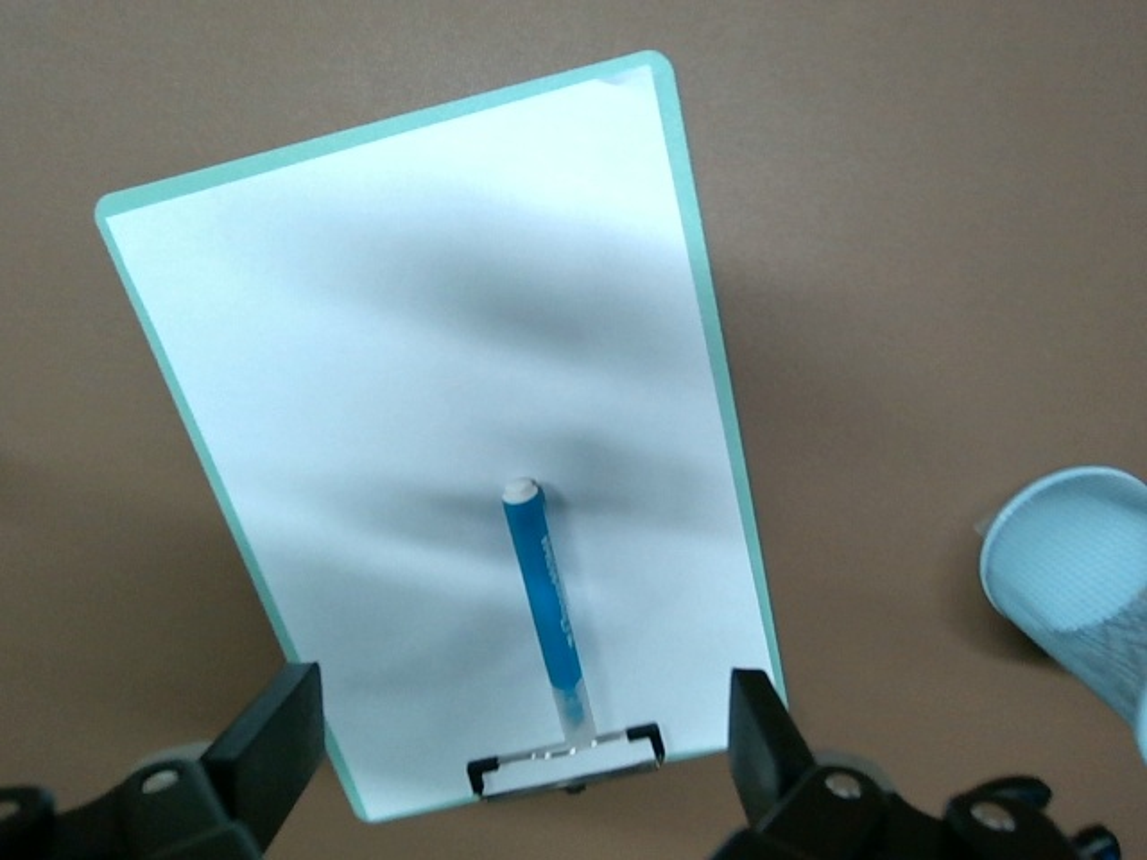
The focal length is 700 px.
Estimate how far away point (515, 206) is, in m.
0.262
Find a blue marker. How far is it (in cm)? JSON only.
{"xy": [524, 500], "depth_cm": 28.5}
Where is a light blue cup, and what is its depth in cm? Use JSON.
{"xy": [1065, 545], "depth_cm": 29.8}
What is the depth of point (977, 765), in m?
0.347
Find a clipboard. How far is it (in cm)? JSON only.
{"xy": [413, 312], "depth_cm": 27.3}
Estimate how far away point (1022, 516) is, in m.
0.293
